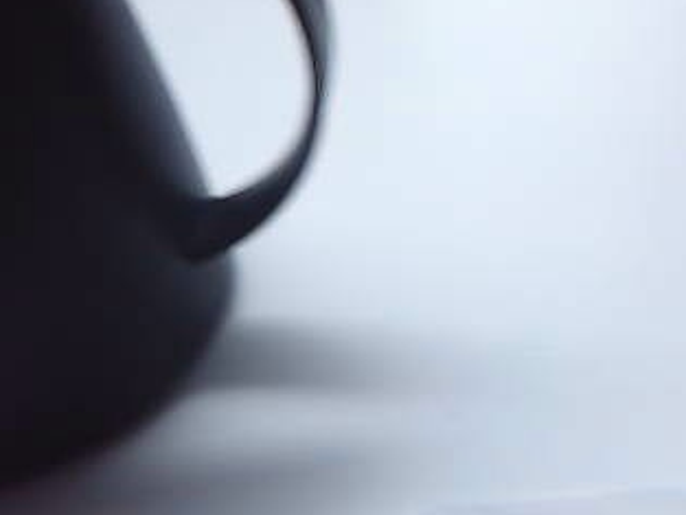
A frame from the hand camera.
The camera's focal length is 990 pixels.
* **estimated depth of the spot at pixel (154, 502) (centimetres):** 25
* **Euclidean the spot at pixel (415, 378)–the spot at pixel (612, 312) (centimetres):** 6
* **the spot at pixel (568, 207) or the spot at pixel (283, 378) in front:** spot at pixel (283, 378)
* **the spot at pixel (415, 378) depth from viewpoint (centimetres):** 28
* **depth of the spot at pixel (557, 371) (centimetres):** 27
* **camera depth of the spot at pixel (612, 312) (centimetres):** 29
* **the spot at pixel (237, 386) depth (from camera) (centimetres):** 28
